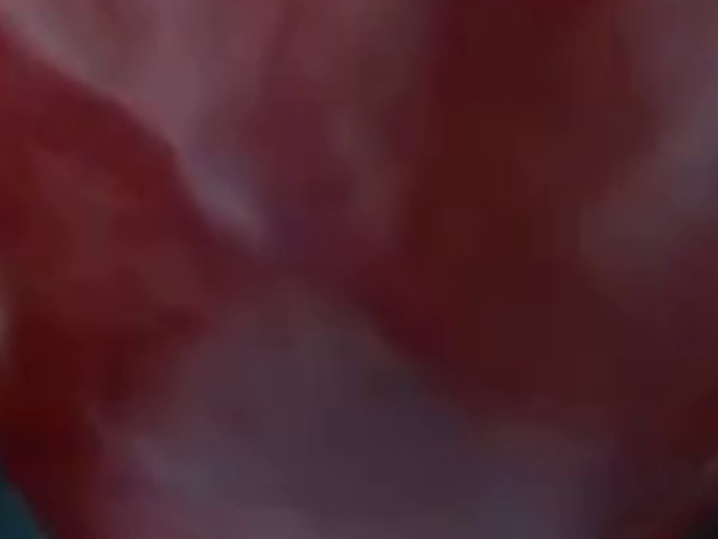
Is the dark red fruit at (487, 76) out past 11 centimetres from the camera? No
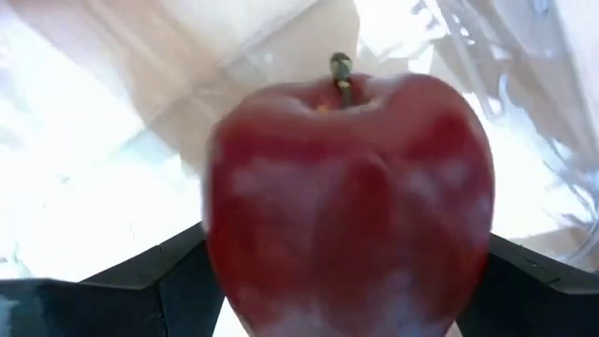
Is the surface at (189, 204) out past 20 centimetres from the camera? No
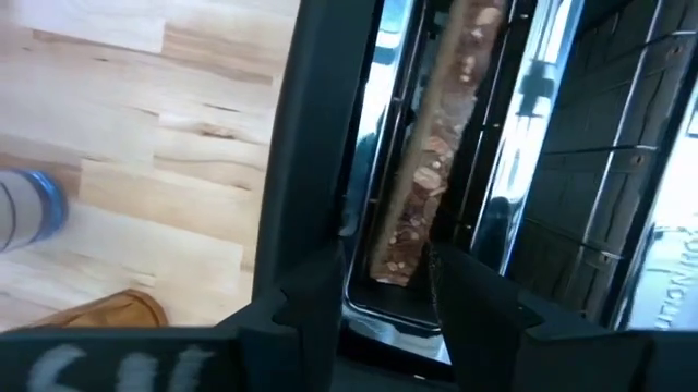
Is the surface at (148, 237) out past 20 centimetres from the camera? Yes
